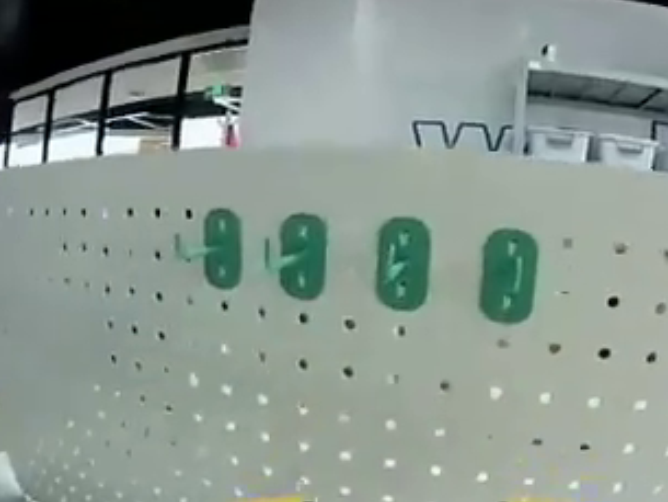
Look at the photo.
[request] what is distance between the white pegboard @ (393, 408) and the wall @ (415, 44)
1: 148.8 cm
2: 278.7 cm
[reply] 2
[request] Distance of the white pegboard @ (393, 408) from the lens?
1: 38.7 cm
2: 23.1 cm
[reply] 2
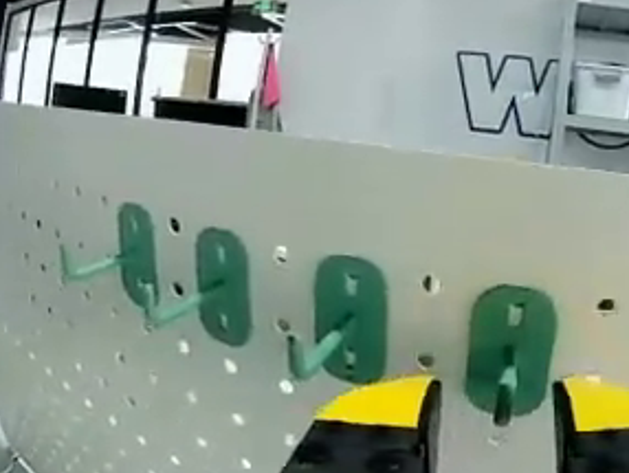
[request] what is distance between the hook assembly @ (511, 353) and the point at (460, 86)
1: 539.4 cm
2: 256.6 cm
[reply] 2
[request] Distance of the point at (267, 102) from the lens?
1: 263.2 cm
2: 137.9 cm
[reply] 1
